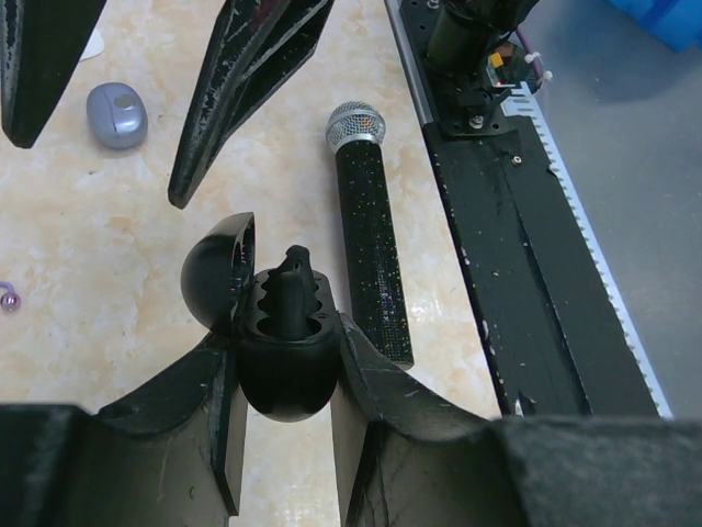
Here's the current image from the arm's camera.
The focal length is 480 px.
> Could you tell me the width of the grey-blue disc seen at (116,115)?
around 4.8 cm
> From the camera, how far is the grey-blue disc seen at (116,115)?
around 39.6 cm
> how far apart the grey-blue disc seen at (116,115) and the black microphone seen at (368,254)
around 23.8 cm
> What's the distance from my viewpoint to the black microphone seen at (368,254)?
around 35.4 cm
